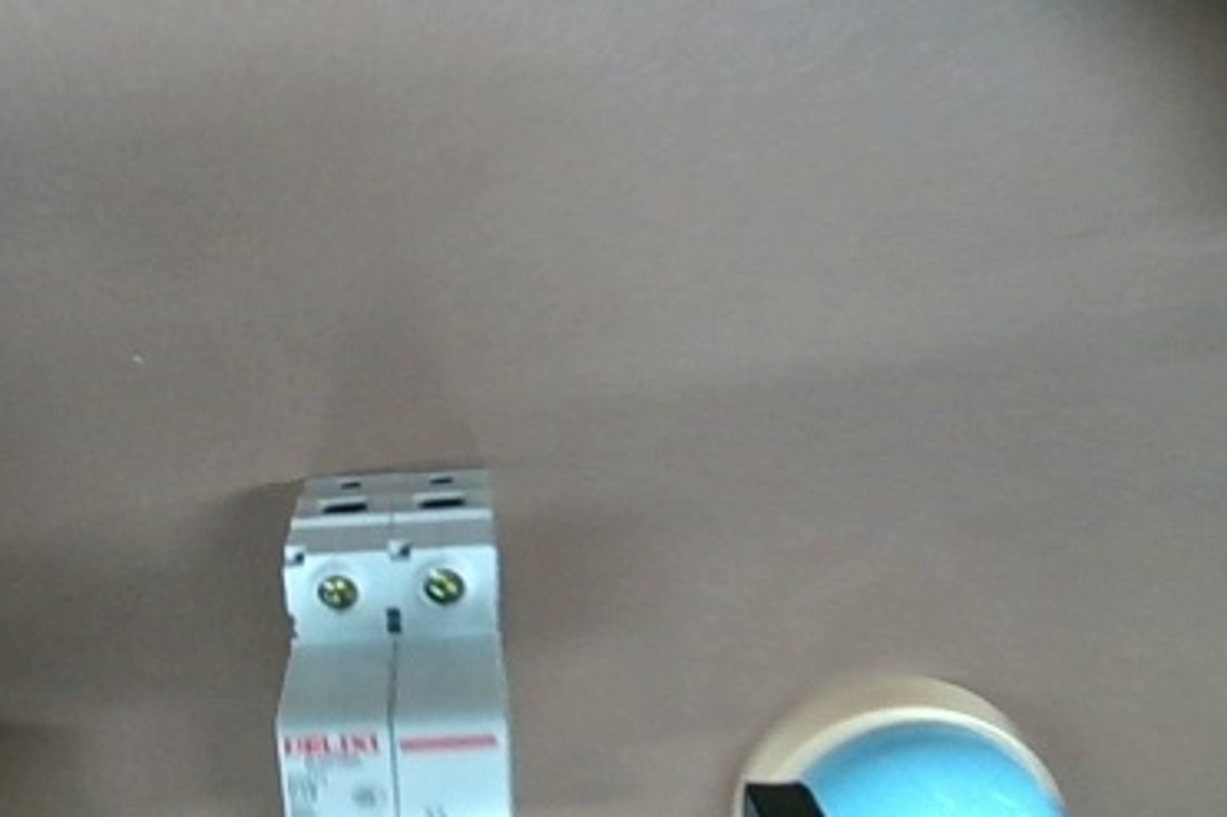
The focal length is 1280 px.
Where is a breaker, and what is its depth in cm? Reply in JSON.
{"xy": [395, 722], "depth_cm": 19.5}
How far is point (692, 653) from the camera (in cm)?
26.3
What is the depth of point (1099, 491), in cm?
25.4
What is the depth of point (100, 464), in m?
0.25
